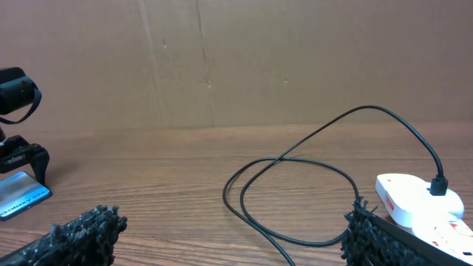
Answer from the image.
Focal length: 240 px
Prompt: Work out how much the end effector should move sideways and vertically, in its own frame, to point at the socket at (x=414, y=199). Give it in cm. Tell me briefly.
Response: Move the gripper 20.8 centimetres right and 11.5 centimetres down.

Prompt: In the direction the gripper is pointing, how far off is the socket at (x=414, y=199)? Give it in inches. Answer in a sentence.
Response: In the pointing direction, the distance still to close between the jaws and the socket at (x=414, y=199) is 5.8 inches.

